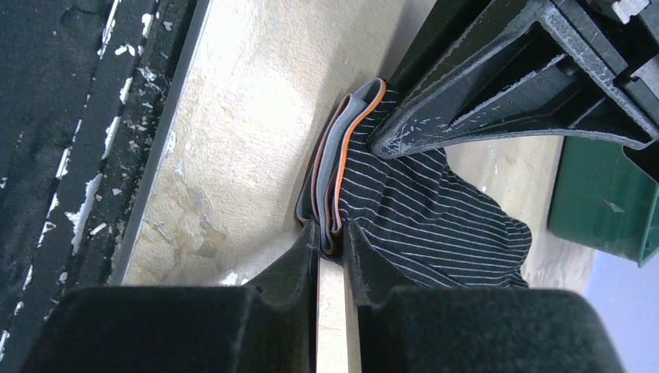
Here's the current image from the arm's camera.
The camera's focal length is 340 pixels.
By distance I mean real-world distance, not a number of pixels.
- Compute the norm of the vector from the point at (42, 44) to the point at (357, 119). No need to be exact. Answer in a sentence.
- The distance of the point at (42, 44) from the point at (357, 119) is about 0.11 metres.
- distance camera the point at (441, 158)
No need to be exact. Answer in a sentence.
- The depth of the point at (441, 158) is 0.20 metres.
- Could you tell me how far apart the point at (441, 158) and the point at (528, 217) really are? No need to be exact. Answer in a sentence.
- The point at (441, 158) and the point at (528, 217) are 0.20 metres apart.
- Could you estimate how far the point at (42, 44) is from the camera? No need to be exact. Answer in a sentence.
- From the lens, the point at (42, 44) is about 0.09 metres away.
